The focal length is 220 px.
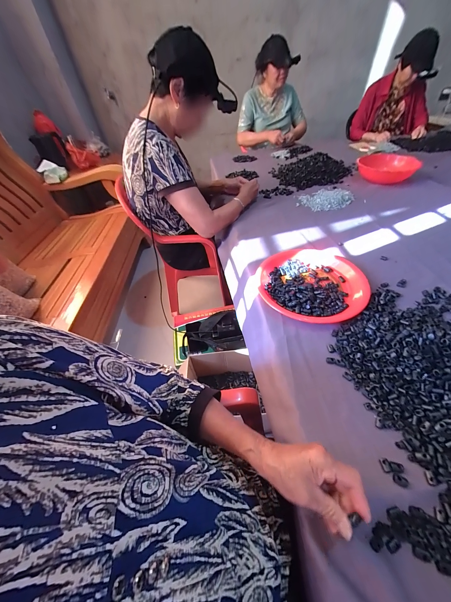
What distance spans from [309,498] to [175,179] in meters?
0.810

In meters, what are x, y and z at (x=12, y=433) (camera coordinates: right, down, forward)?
(-0.144, 0.089, 0.147)

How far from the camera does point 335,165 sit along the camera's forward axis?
107.5 cm

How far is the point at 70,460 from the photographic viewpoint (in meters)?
0.159

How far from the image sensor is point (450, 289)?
512 millimetres

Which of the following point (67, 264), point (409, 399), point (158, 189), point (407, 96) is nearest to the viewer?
point (409, 399)

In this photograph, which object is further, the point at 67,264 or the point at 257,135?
the point at 257,135

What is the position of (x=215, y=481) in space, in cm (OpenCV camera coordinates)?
(-1.2, 22.4, 26.9)

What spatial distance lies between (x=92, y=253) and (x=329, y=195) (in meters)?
1.221

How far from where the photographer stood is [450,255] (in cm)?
59.9

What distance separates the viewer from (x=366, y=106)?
1574 mm

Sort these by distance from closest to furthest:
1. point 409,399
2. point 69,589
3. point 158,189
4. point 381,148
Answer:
point 69,589
point 409,399
point 158,189
point 381,148

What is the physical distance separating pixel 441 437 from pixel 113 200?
236.2 centimetres

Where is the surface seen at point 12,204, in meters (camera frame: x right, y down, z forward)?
(-1.336, -0.602, 1.363)

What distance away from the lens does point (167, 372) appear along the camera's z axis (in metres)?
0.365

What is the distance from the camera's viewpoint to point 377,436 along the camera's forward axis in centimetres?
32.6

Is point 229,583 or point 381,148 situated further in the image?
point 381,148

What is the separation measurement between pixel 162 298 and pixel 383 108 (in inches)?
80.52

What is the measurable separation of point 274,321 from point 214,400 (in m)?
0.217

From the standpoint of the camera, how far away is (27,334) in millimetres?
184

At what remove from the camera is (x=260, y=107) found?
152.5 centimetres

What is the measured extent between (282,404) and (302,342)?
131 millimetres

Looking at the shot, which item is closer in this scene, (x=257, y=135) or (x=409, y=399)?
(x=409, y=399)
